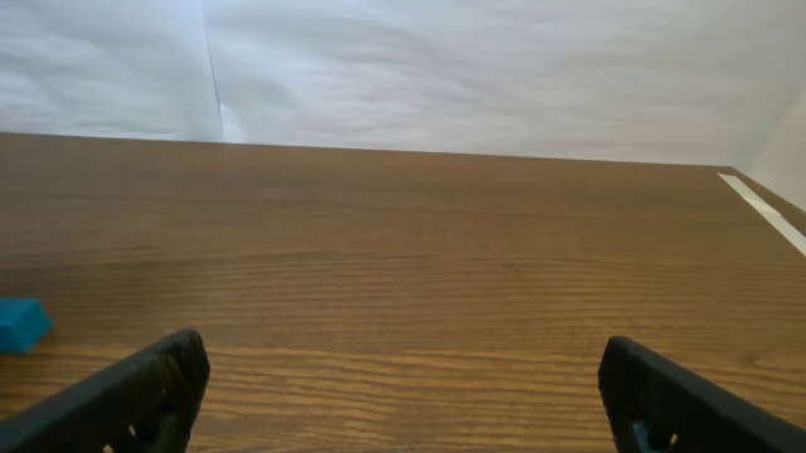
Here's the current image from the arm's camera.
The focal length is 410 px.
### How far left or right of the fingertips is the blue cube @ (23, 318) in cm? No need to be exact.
Left: 26 centimetres.

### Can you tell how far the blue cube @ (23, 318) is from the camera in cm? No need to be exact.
28 centimetres.

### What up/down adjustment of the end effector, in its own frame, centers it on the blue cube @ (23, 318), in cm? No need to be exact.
Down: 11 centimetres.

